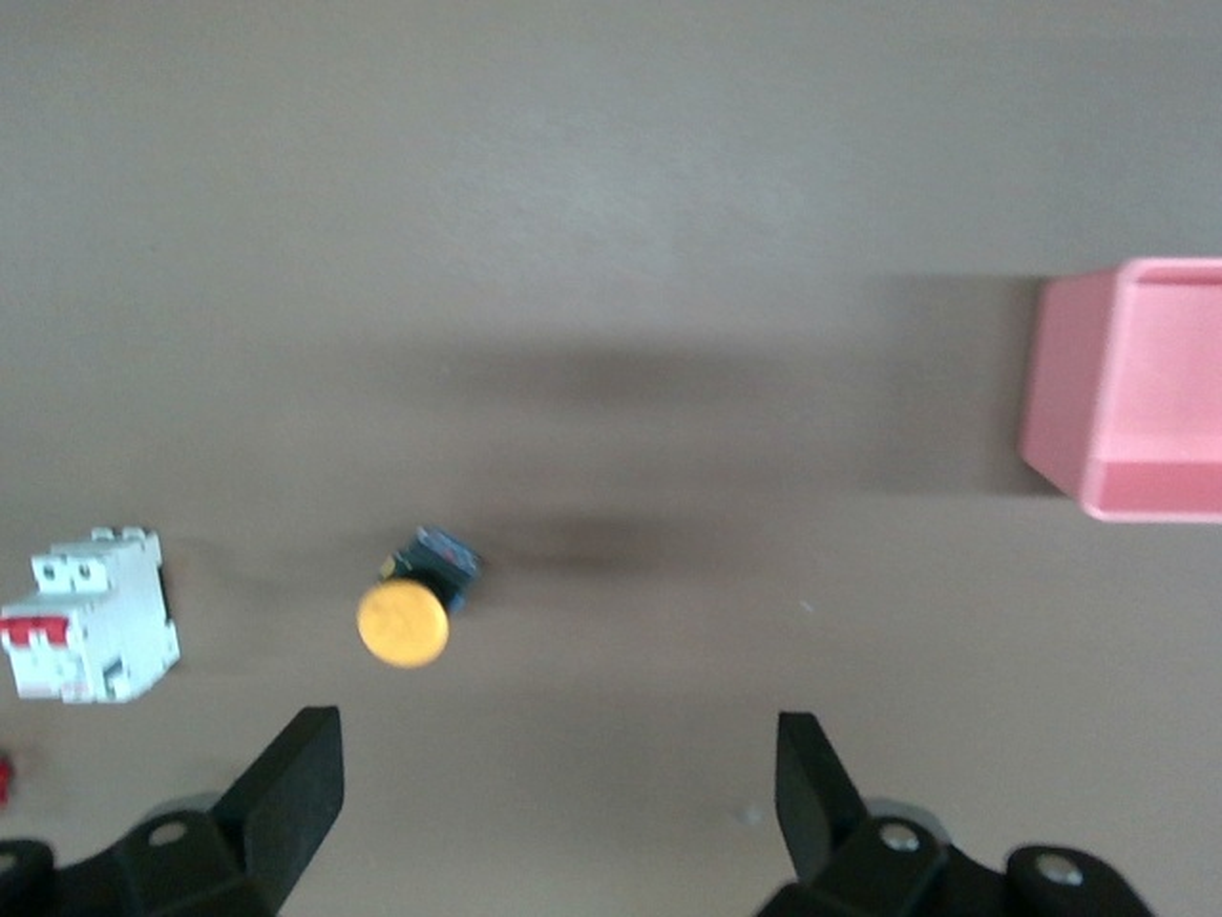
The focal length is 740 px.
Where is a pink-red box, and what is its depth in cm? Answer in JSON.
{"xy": [1131, 390], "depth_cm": 37.1}
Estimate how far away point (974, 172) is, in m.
0.347
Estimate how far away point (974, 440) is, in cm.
37.9
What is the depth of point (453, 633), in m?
0.408
